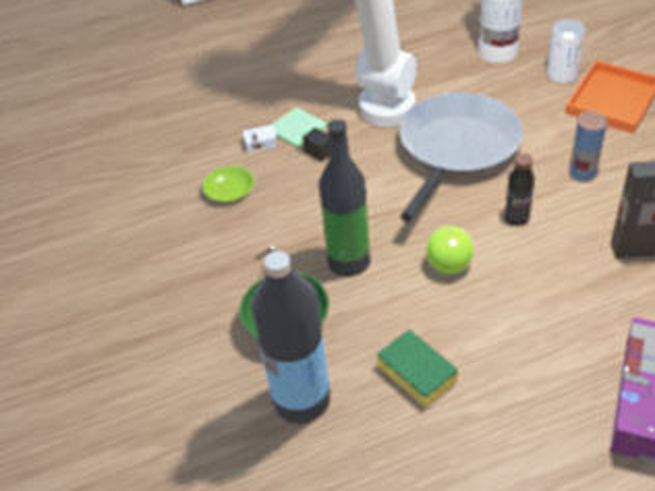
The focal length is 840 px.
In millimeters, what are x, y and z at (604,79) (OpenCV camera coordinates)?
(597, -358, 1762)

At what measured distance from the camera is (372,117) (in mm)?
1702

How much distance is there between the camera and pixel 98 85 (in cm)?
188.4

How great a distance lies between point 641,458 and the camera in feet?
3.79

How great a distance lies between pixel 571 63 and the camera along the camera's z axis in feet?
5.67

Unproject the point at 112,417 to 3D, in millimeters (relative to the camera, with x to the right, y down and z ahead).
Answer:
(-319, 257, 1283)

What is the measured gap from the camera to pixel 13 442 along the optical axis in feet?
4.16

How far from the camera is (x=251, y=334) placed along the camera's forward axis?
1317 mm

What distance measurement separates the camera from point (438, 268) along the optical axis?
139.4 centimetres

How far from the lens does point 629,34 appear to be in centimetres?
187.8

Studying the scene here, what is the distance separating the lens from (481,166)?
1599mm

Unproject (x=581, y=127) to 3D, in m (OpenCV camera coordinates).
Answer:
(0.455, -0.212, 1.469)
